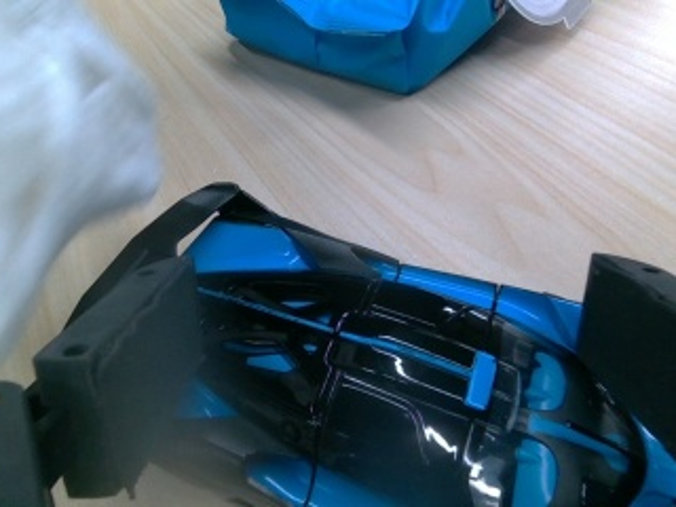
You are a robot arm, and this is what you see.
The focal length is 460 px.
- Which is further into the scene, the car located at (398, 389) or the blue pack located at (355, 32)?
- The blue pack is the more distant one.
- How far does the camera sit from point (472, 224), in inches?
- Roughly 6 in.
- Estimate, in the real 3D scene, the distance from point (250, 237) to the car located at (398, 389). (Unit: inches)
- Around 2 in, point to point.
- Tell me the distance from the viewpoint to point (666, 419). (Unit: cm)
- I'd estimate 7 cm.
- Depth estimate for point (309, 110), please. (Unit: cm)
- Point (309, 110) sits about 20 cm away.
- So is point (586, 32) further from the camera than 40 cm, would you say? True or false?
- False
